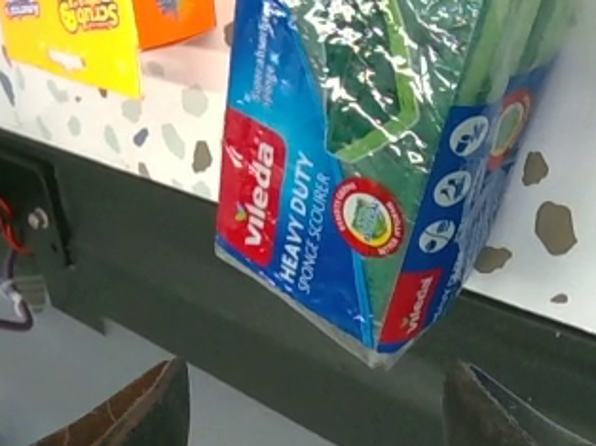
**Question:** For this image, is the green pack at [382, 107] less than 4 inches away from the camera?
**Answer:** No

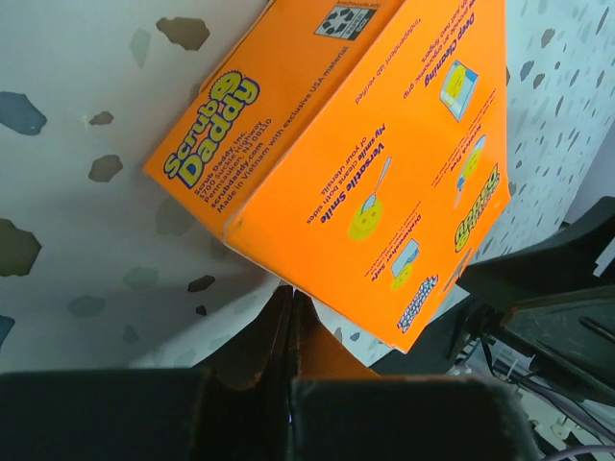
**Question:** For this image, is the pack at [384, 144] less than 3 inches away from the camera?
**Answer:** No

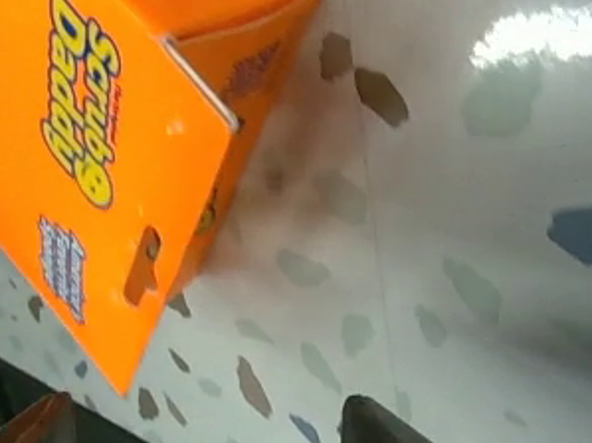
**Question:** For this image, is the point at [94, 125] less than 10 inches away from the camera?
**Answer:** Yes

